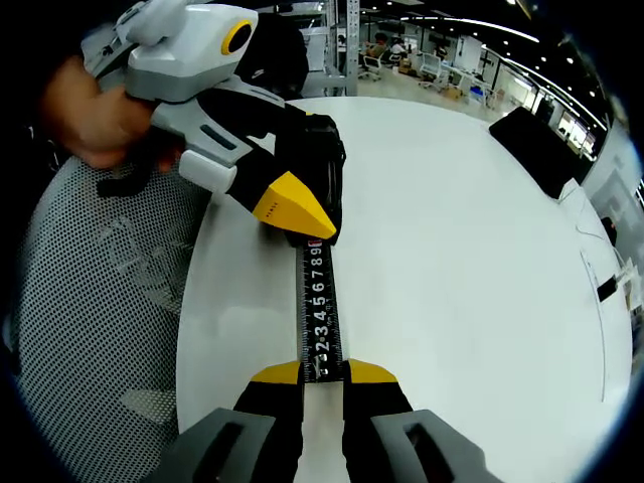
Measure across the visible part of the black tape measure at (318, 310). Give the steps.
Physical size ~ 2.3 cm
Edges: (300, 311), (336, 310)
Size in the image = sqrt((336 - 300)**2 + (311 - 310)**2) = 36 px
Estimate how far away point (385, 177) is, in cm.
21.8
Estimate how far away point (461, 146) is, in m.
0.271
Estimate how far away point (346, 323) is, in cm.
14.2
